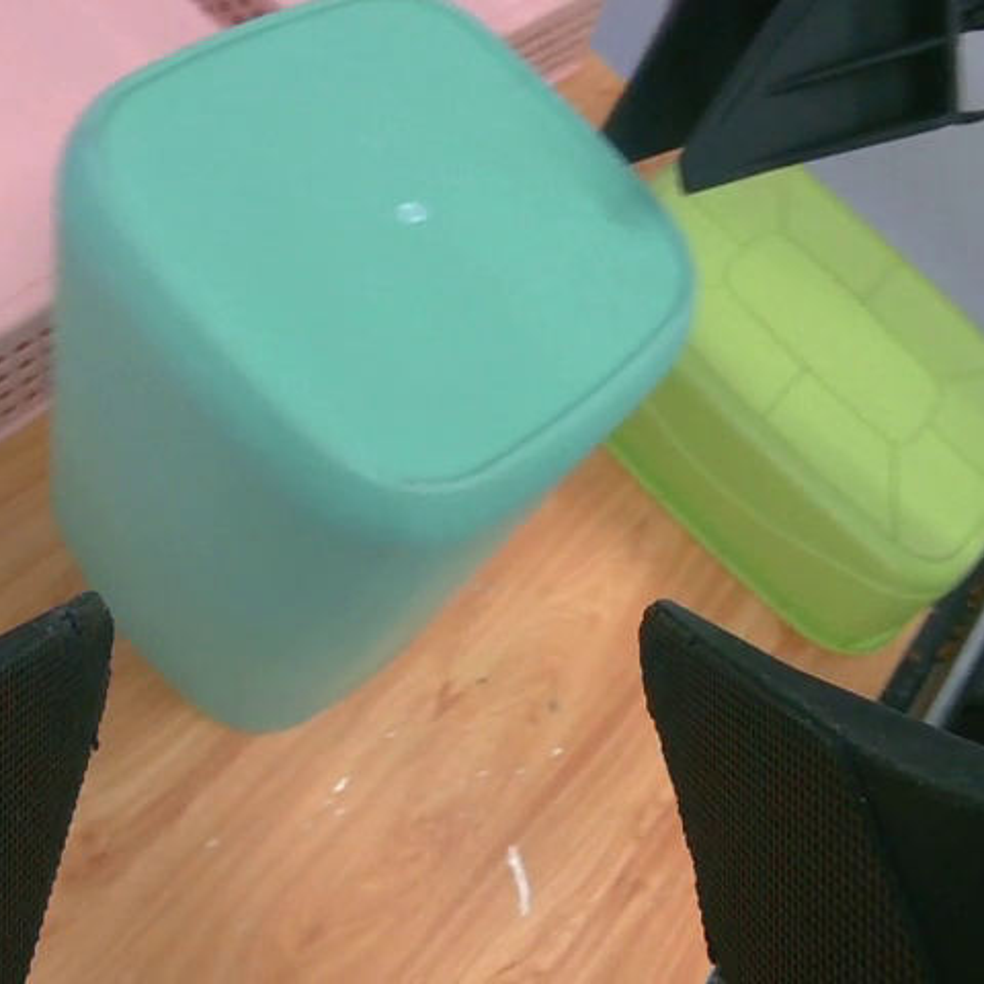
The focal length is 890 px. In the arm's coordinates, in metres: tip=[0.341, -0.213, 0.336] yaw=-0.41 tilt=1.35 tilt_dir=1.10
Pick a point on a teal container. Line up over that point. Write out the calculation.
Teal container: at (376, 298)
Where the gripper would land: (211, 826)
Offset right in the picture ≈ 0.014 m
Offset up in the picture ≈ 0.118 m
Picture right, in the arm's axes = (cos(yaw), sin(yaw)) = (cos(-0.41), sin(-0.41)) = (0.917, -0.399)
Picture up, in the arm's axes = (-sin(yaw), cos(yaw)) = (0.399, 0.917)
Move = offset right * picture right + offset up * picture up = 0.014 * (0.917, -0.399) + 0.118 * (0.399, 0.917) = (0.060, 0.103) m
Goal = tip + move = (0.341, -0.213) + (0.060, 0.103) = (0.401, -0.110) m
Length of the move = sqrt(0.060^2 + 0.103^2) = 0.119 m
Lined up to begin with (within 0.02 m)? 0.119 >= 0.02, so no
